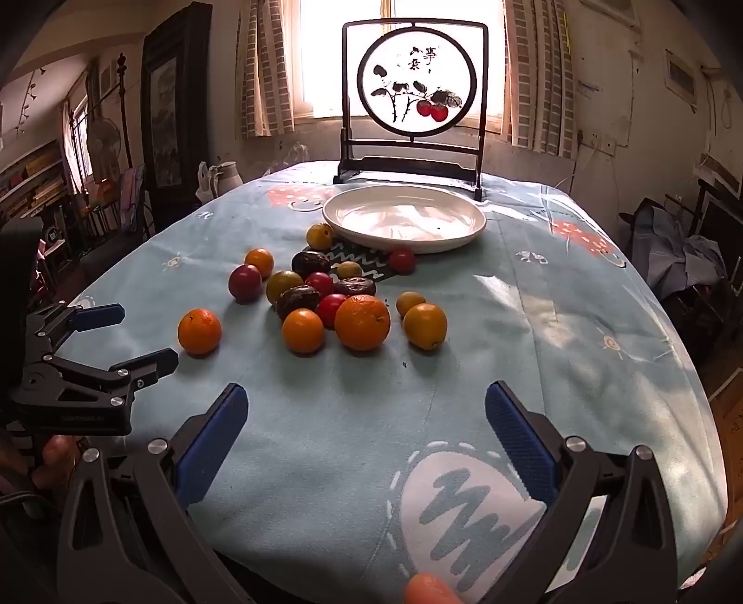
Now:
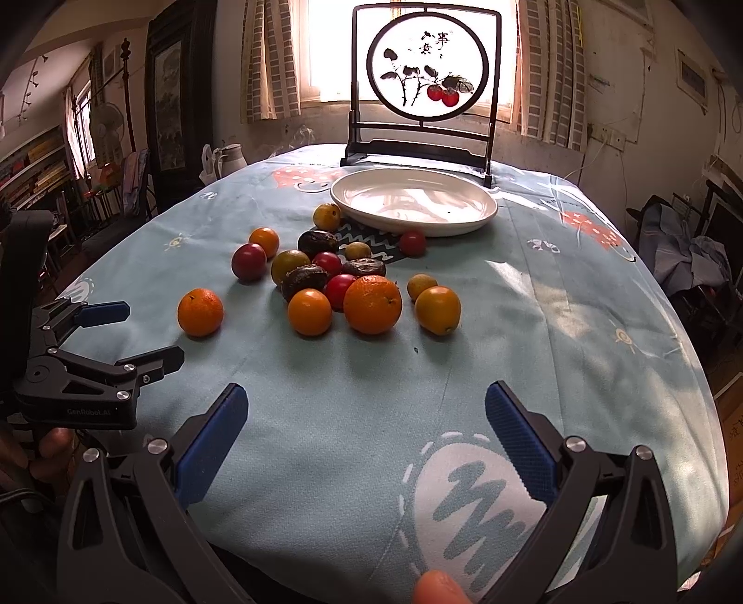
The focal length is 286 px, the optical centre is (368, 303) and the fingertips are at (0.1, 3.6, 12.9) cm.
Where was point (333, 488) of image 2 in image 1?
[325, 494]
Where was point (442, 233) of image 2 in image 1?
[431, 249]
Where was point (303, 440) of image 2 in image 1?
[296, 450]
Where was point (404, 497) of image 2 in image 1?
[392, 502]
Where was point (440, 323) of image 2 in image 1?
[427, 338]
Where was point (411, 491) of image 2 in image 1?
[398, 497]
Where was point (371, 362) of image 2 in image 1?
[361, 377]
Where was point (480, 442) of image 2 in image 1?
[465, 450]
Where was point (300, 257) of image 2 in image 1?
[293, 277]
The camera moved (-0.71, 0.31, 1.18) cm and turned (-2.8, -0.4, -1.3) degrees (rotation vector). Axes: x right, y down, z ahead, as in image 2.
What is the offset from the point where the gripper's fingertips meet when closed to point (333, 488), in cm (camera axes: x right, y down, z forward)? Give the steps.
Same point in image 1: (325, 494)
Lens distortion: too large to triangulate
Depth by eye ≈ 12.7 cm
Right of the camera ≈ -1.8 cm
Down from the camera ≈ 9.7 cm
From the fingertips = (right, down, depth) - fingertips = (-1.8, 9.7, 12.7) - (0.1, 3.6, 12.9) = (-1.9, 6.1, -0.2) cm
Would closing now pinch that exact spot? no
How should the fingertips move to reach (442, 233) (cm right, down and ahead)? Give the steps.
Same point in image 1: (431, 249)
Lens distortion: small
Without the rotation = (431, 249) rotated by (2.8, 0.4, 1.3) degrees = (435, 236)
Shift in x = 435 - 442 = -7 px, too small to triangulate
Depth by eye ≈ 32.8 cm
Right of the camera ≈ 8.9 cm
Down from the camera ≈ -8.4 cm
From the fingertips = (right, down, depth) - fingertips = (8.9, -8.4, 32.8) - (0.1, 3.6, 12.9) = (8.8, -12.0, 19.9) cm
Would closing now pinch that exact spot? no
